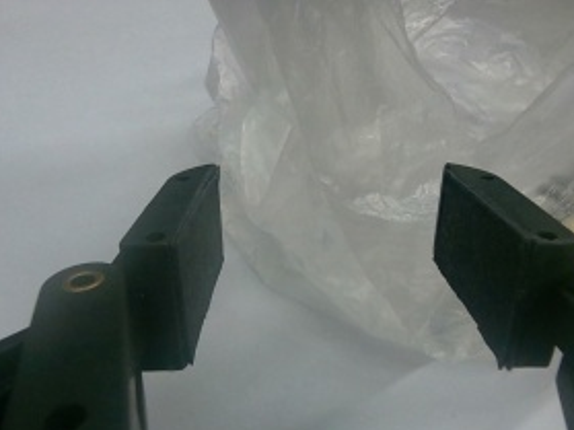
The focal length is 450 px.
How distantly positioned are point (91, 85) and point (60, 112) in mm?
32

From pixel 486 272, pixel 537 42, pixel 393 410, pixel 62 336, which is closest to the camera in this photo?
pixel 62 336

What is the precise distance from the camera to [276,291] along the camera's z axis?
0.605 feet

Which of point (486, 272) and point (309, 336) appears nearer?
point (486, 272)

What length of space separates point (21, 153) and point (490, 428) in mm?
231

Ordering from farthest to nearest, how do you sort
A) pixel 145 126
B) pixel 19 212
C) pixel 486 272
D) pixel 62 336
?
pixel 145 126 → pixel 19 212 → pixel 486 272 → pixel 62 336

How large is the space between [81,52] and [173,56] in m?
0.06

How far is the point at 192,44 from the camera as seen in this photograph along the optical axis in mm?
324

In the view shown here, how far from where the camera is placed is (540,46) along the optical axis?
0.28 metres

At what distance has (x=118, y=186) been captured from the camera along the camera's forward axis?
0.21m

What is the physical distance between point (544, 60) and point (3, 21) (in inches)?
13.78

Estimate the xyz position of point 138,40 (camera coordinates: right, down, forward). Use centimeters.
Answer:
(-10.2, -12.1, 31.2)

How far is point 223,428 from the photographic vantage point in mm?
142

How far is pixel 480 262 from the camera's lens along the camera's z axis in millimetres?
85

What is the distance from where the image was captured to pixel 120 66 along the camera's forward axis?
283mm

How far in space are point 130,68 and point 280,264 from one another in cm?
18.0

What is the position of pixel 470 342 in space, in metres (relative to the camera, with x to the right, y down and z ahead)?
(0.074, 0.051, 0.177)

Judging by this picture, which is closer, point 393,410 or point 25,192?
point 393,410

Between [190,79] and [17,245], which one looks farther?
[190,79]

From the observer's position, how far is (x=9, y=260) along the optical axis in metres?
0.17

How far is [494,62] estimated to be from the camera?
282 mm

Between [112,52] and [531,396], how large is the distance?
300mm

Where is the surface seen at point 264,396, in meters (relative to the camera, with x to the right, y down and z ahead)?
(-0.007, 0.062, 0.152)
